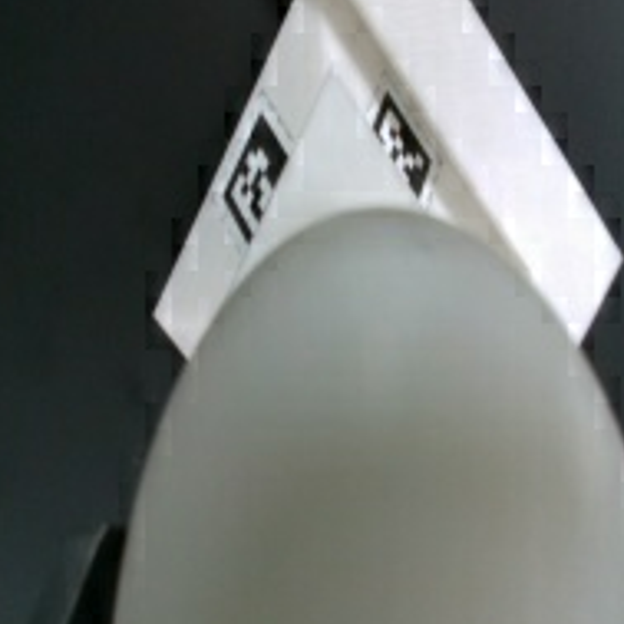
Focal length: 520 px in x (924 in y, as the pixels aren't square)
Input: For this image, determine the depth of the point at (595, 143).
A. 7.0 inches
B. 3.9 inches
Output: A
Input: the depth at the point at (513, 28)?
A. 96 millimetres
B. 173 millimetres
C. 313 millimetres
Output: B
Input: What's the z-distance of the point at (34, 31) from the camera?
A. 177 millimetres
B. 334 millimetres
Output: A
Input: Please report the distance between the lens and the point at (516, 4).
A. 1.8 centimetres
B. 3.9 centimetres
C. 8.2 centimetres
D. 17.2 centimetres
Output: D
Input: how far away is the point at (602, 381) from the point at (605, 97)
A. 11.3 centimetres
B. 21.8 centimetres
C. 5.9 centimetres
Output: C
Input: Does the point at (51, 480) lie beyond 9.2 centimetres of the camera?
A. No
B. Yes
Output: B
